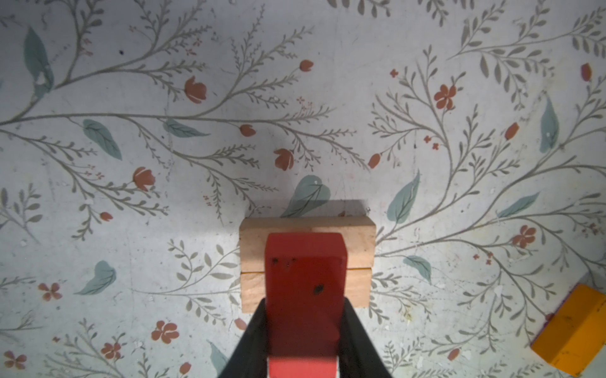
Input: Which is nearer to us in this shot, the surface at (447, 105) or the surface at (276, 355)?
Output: The surface at (276, 355).
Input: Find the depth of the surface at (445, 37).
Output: 0.114 metres.
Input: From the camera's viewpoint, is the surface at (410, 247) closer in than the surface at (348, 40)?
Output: No.
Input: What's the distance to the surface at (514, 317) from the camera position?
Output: 0.156 metres.
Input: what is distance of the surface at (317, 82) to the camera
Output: 0.114 metres.
